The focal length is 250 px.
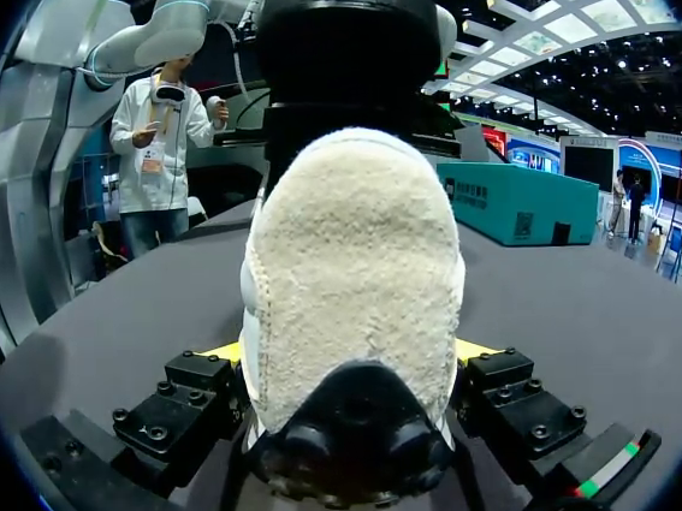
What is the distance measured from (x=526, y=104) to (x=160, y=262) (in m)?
8.809

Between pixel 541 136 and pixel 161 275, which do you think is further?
pixel 541 136

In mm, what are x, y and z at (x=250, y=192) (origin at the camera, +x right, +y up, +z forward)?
(-954, 655, 2517)

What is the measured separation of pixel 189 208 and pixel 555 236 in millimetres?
1902

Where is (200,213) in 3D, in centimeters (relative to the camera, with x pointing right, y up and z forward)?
(-99.3, 29.0, 158.5)

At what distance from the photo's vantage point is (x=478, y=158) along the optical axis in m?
0.742

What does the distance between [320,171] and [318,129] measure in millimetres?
61

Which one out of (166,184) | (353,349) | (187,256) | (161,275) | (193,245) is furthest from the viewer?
(166,184)

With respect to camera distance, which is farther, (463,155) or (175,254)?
(463,155)

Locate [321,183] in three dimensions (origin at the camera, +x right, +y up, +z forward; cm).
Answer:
(-0.5, 1.8, 6.2)

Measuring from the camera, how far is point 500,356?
0.249ft

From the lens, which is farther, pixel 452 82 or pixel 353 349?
pixel 452 82

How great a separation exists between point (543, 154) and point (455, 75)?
11.018 ft

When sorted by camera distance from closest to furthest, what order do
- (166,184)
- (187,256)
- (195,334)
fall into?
(195,334), (187,256), (166,184)

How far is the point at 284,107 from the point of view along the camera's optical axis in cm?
10.1

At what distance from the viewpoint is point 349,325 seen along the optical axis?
61 mm

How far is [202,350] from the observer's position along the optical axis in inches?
6.04

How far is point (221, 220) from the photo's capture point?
0.577 m

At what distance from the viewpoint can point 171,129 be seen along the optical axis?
0.839 metres

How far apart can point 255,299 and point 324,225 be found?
2.6 centimetres

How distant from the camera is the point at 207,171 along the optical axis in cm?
232.2

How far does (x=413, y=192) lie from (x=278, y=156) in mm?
80

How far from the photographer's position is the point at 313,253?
0.208 feet
